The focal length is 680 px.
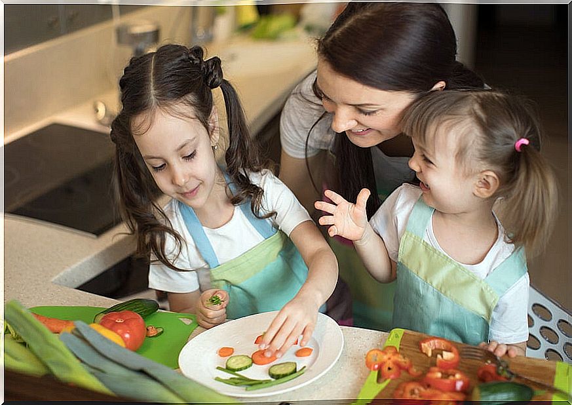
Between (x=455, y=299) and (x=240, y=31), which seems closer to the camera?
(x=455, y=299)

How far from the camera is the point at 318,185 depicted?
0.99 metres

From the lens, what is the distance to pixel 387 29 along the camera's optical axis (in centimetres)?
75

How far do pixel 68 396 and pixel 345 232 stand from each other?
37 cm

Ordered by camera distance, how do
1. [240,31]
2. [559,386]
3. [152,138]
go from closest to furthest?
[559,386] < [152,138] < [240,31]

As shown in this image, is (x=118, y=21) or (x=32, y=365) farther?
(x=118, y=21)

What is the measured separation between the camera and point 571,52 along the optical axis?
2.76ft

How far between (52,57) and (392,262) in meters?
0.78

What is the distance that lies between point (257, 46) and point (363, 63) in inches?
22.8

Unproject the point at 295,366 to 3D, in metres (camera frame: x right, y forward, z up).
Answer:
(0.01, 0.74, -0.18)

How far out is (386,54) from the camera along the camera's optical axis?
2.47ft

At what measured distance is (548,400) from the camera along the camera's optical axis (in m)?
0.67

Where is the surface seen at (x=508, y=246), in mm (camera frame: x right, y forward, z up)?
(262, 803, -51)

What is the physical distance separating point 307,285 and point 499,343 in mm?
233

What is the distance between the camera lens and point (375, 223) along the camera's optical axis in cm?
91

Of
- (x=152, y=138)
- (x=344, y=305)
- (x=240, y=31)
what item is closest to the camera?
(x=152, y=138)

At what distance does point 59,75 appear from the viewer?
1.33 metres

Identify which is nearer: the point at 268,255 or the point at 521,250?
the point at 521,250

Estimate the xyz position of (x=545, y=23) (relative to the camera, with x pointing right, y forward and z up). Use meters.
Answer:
(0.32, 0.84, 0.22)

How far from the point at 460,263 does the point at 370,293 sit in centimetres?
19

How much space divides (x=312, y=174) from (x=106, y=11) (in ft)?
2.15

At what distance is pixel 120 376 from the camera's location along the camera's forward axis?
0.70m

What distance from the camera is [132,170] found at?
0.94 metres
